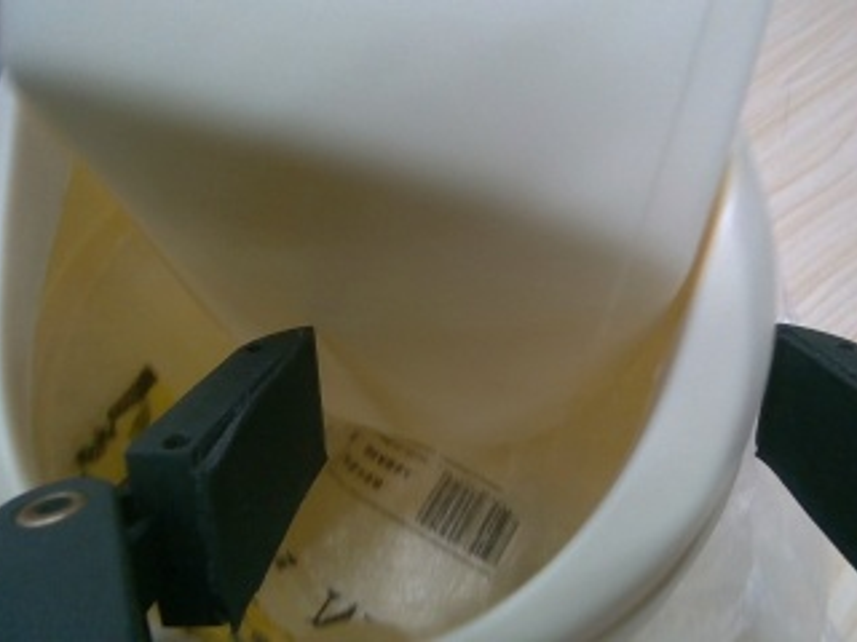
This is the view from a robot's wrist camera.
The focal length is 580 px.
**Question:** Can you estimate how wide the barcode label near x=467, y=514 actually is in mm?
**Answer:** 22 mm

**Question:** Length of the barcode label near x=467, y=514 (longest side) in mm?
**Answer:** 34 mm

